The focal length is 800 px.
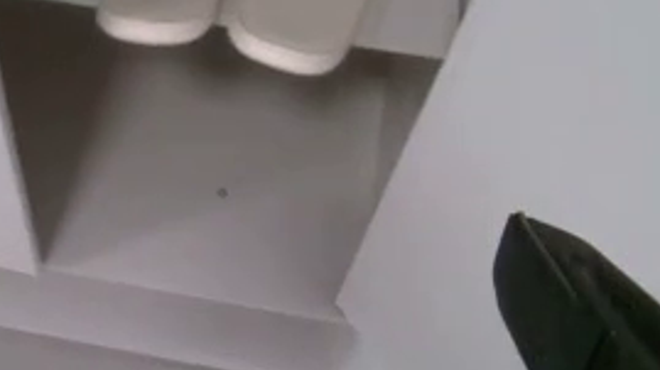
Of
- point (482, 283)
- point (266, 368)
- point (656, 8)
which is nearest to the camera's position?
point (656, 8)

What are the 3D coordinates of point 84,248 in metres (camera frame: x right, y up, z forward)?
(-0.217, -0.055, 0.687)

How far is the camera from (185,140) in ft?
2.51

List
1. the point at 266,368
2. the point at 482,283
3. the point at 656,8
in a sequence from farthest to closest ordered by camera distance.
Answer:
the point at 266,368 > the point at 482,283 > the point at 656,8

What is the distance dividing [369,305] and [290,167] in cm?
17.7

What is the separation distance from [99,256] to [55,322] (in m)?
0.14

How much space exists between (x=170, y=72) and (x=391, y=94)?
0.707 ft

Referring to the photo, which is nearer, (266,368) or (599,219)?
(599,219)

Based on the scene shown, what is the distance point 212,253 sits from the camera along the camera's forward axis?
0.71 meters

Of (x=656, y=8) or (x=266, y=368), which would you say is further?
(x=266, y=368)

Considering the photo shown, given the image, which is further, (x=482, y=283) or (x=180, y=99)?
(x=180, y=99)

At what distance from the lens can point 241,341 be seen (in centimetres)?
79.5

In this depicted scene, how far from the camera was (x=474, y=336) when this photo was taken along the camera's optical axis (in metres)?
0.57

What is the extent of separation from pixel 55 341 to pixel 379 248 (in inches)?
15.24

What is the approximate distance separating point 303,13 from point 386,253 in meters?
0.18

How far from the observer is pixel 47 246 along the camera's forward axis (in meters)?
0.68

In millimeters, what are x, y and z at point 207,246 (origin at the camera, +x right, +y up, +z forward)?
(-110, -54, 710)

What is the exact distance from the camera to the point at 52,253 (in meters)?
0.68

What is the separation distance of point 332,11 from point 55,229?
32.2 cm

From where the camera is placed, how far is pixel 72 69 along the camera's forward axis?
783 millimetres

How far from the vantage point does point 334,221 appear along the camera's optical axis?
2.443 feet

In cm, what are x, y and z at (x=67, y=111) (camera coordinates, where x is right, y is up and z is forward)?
(-25.3, 7.3, 75.6)

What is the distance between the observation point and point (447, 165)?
0.51 metres
